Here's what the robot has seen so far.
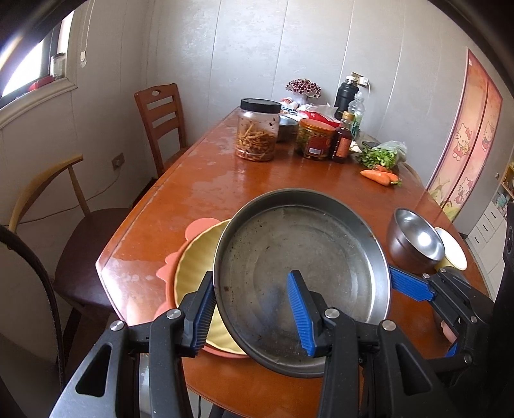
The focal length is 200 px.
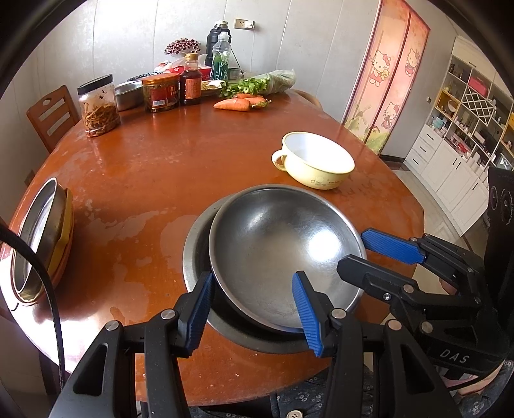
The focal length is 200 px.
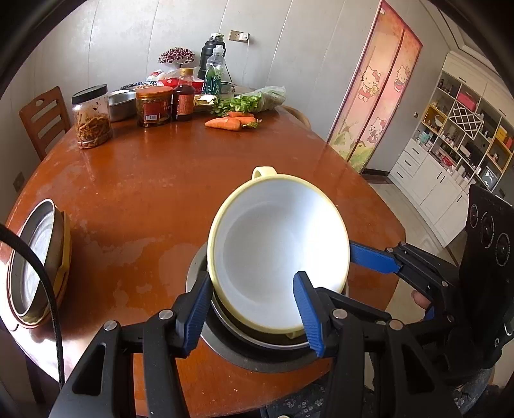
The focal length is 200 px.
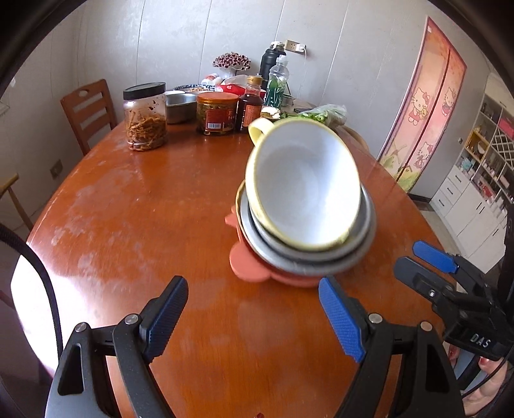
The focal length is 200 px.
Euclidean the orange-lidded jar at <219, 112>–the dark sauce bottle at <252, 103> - 8.5 cm
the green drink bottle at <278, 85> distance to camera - 55.1 cm
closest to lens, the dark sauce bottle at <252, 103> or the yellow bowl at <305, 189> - the yellow bowl
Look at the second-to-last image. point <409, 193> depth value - 231.1 cm
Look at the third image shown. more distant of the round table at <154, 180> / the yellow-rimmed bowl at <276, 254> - the round table
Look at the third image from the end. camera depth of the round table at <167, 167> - 26.6 cm
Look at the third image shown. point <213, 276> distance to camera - 11.3 cm
